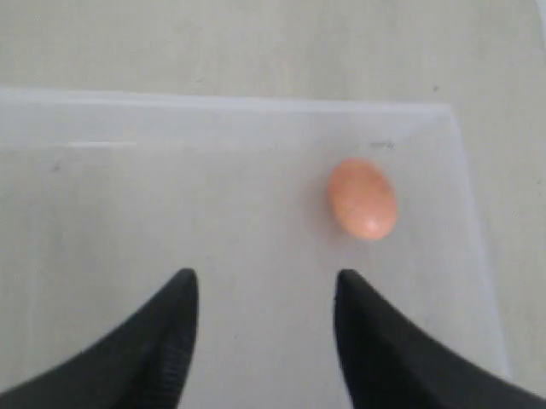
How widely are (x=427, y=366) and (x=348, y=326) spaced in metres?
0.044

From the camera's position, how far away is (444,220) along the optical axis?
34.6 centimetres

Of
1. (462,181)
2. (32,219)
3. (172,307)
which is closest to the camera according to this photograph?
(172,307)

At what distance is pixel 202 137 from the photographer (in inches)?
11.15

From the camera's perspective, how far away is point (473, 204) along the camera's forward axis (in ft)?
1.189

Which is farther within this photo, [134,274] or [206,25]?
[206,25]

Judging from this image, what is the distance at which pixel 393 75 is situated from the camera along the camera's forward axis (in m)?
0.359

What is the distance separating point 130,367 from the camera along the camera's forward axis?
7.3 centimetres

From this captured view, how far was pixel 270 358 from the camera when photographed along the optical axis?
268mm

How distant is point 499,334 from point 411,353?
0.321 m

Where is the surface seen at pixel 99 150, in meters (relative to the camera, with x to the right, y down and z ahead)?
(-0.104, -0.022, 0.256)

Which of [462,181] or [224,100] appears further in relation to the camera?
[462,181]

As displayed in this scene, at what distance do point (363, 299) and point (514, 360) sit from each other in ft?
1.044

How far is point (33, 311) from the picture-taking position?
0.225m

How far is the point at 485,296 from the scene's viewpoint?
0.345m

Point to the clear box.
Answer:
(129, 196)

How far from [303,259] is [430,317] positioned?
0.112 metres

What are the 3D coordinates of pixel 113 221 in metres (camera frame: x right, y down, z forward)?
(-0.094, 0.020, 0.251)
